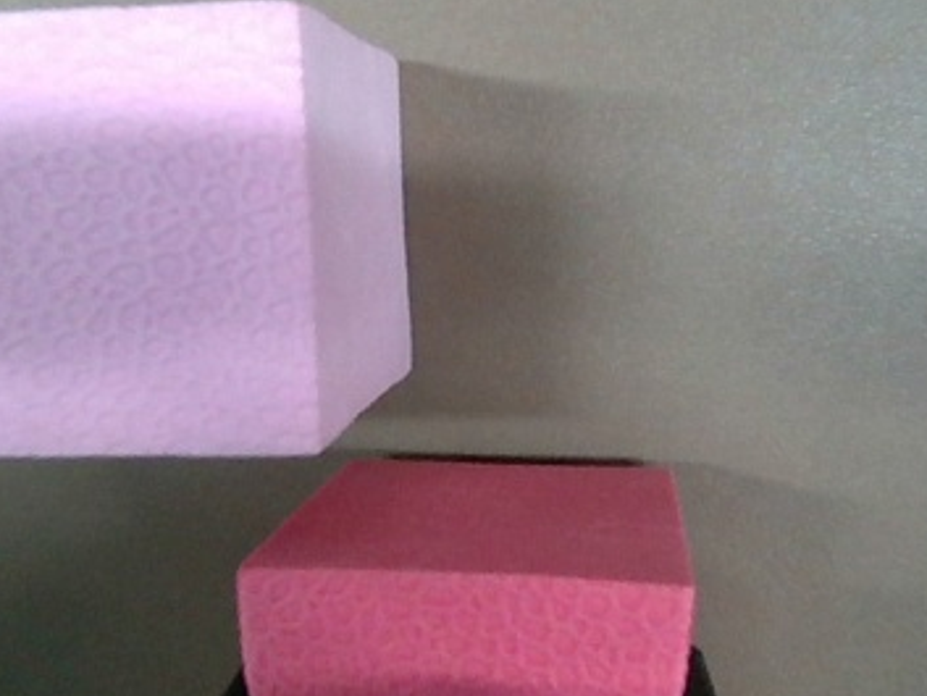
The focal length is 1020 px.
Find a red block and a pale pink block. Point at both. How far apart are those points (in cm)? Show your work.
Red block: pixel (466, 660), depth ≈ 12.9 cm
Pale pink block: pixel (129, 227), depth ≈ 12.7 cm
Offset in the image plane ≈ 6.9 cm
Depth offset = 12.9 − 12.7 = 0.2 cm
Straight-line distance = √(offset in the image plane² + depth offset²) = √(6.9² + 0.2²) = 6.9 cm
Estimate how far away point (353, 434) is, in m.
0.199
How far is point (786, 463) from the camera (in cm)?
19.5
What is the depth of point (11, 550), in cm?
20.6
